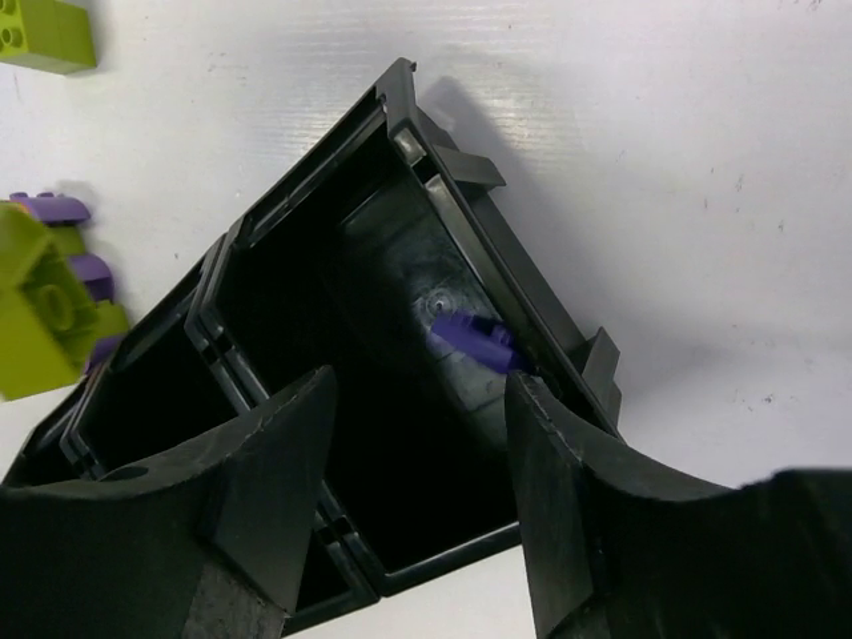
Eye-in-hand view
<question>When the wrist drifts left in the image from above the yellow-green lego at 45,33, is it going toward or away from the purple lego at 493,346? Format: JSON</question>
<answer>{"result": "away from"}</answer>
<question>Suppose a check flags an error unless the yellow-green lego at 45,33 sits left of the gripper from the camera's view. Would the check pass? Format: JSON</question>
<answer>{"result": "yes"}</answer>
